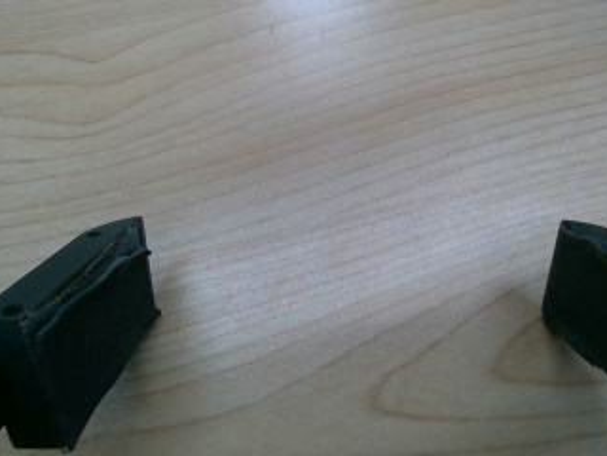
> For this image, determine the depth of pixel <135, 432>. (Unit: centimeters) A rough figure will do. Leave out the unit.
10
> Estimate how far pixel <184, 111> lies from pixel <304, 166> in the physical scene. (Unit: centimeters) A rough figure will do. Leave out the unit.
5
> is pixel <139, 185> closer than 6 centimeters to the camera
No
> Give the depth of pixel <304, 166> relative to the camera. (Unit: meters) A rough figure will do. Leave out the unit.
0.13
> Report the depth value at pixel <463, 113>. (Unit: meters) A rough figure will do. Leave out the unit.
0.14
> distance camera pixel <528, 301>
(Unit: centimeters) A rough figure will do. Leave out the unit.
11
